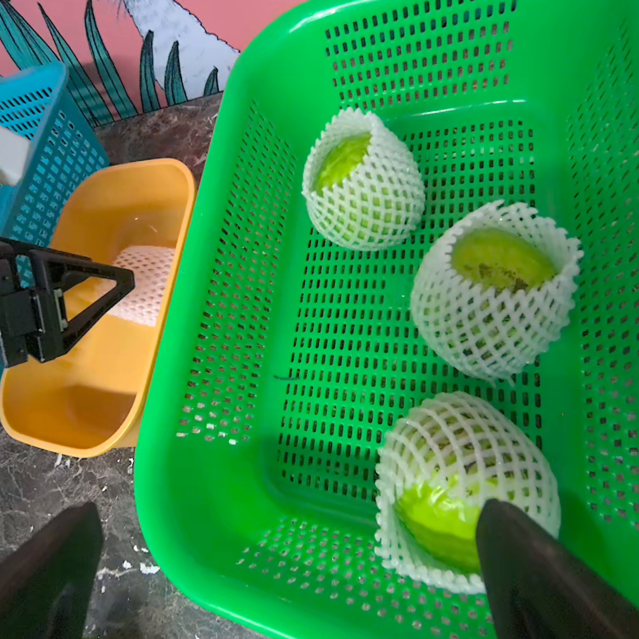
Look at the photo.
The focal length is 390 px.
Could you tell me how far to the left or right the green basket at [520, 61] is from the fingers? right: 171 millimeters
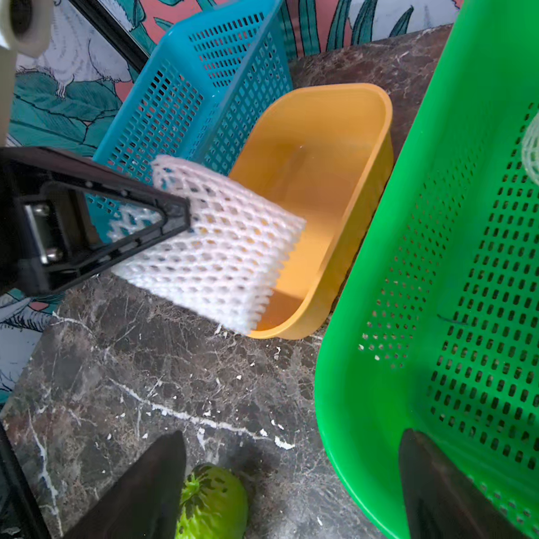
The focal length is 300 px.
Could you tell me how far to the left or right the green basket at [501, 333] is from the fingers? right: 152 millimeters
